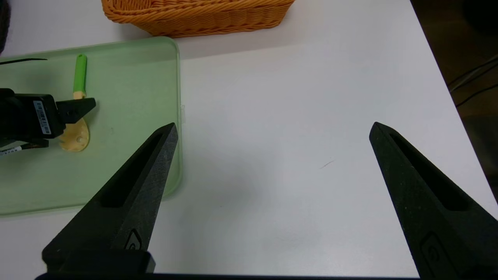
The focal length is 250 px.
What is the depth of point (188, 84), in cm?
40.2
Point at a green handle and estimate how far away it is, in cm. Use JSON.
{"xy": [80, 72], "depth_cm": 40.4}
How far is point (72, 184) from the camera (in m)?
0.35
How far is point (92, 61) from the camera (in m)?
0.42
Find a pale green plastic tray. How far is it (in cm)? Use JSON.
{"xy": [52, 178], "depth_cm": 35.9}
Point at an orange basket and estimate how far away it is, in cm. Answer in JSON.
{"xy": [175, 18], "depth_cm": 36.4}
